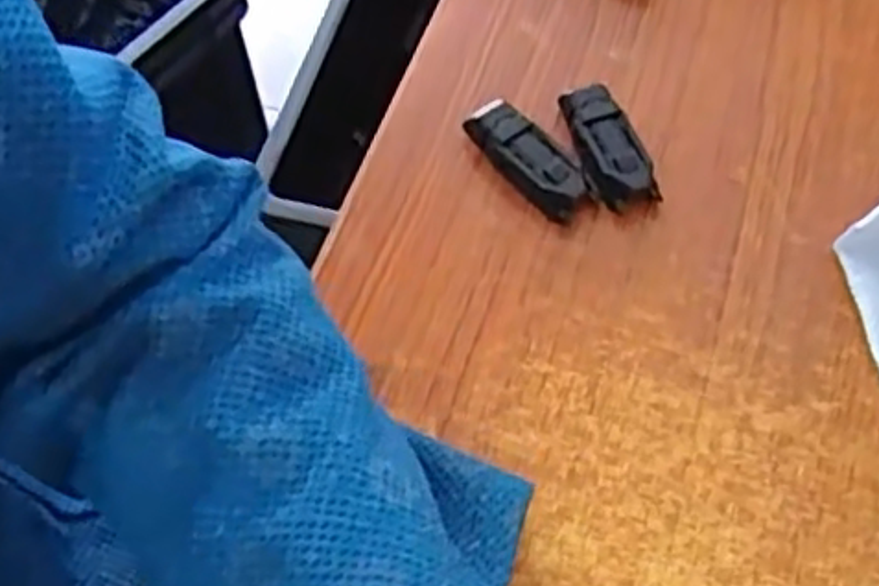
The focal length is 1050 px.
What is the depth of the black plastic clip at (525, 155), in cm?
43.6
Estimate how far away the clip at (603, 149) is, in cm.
44.1
